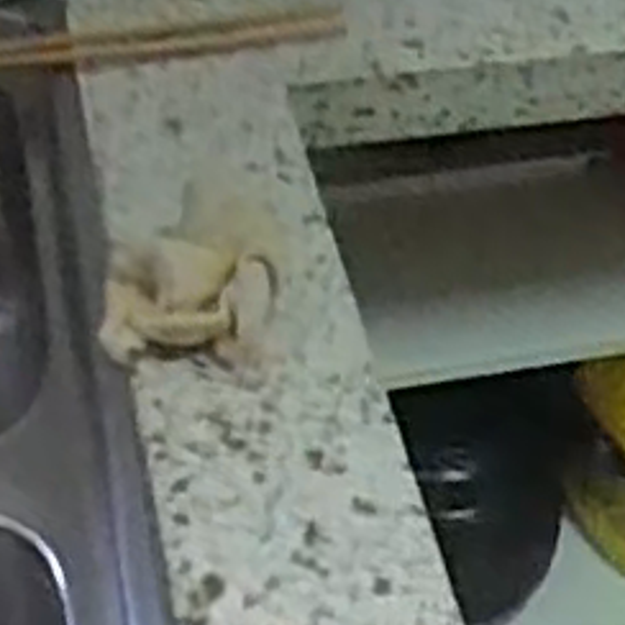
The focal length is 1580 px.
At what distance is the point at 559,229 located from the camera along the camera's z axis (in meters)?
1.287

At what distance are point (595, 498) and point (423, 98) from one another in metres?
0.575

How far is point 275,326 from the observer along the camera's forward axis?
0.726 metres

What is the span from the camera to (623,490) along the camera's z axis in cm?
134.5

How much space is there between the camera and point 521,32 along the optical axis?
90.6 cm

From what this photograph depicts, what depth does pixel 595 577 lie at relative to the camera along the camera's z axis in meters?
1.398

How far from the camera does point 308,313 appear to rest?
73.6 cm

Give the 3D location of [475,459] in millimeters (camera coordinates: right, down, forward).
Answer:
(138, 125, 1331)

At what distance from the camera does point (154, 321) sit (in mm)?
697

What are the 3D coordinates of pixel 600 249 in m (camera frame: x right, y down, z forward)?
(0.241, -0.052, 1.304)

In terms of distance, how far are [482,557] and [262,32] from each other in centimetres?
64.1

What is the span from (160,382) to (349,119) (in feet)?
0.800

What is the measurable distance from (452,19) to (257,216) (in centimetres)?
24.1

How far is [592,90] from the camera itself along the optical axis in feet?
3.000

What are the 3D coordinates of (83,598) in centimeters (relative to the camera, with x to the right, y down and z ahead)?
(-8.8, 11.1, 62.6)

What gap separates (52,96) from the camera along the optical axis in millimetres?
878

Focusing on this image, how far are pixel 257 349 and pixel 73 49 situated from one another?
0.263 metres
